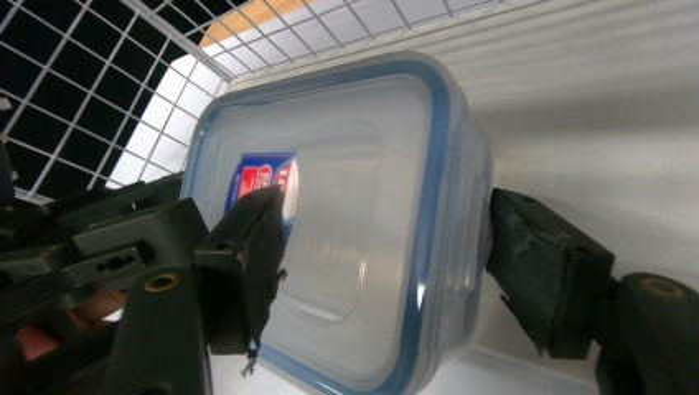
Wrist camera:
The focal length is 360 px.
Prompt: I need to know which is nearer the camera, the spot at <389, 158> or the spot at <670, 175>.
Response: The spot at <389, 158>.

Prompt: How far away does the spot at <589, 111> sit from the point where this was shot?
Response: 12.6cm.

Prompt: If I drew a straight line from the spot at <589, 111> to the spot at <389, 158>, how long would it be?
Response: 9.4cm.

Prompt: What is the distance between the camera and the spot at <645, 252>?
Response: 10.1cm.

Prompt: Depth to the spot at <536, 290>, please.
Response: 7.3cm.

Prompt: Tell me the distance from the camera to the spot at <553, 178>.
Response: 12.4cm.

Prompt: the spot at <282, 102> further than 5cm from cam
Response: Yes.

